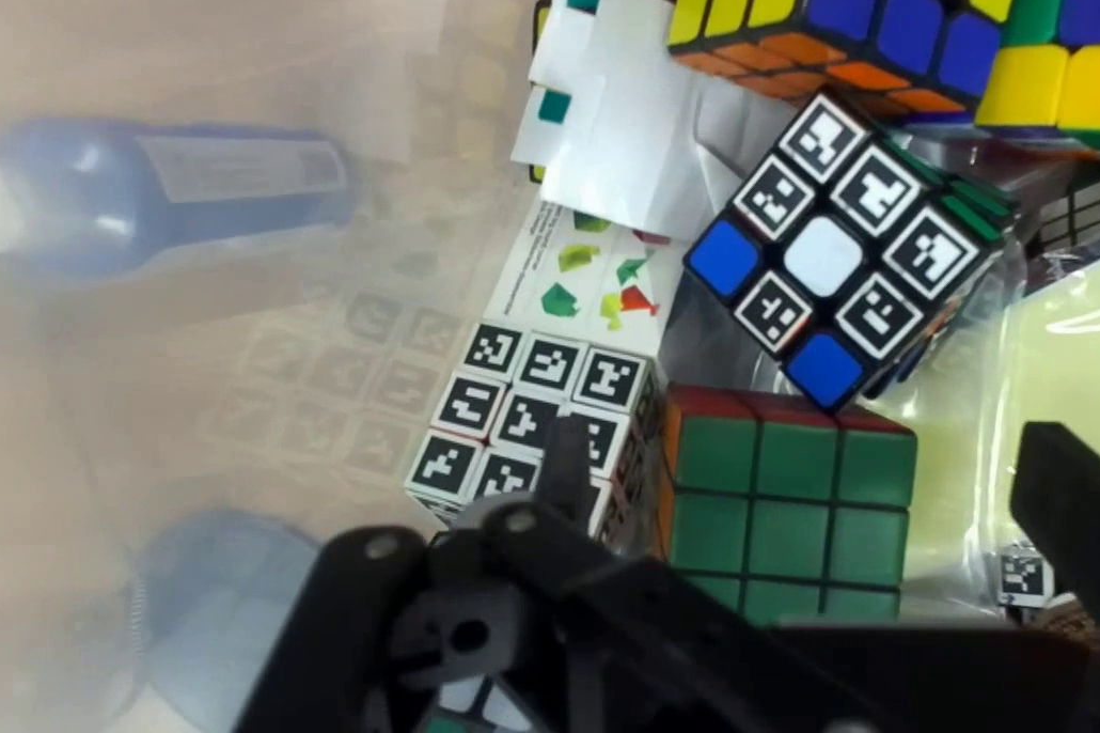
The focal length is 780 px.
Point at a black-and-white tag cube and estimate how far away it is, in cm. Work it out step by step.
Position in the image: (930, 253)
Opposite edges: (900, 227), (957, 277)
Apparent size = sqrt((957 - 900)^2 + (277 - 227)^2) = 76 px
Actual size: about 1.6 cm
Distance = focal length * actual size / apparent size = 780 * 1.6 / 76 = 16.4 cm
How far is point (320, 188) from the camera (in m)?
0.342
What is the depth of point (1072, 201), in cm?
22.5
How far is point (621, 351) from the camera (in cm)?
22.3
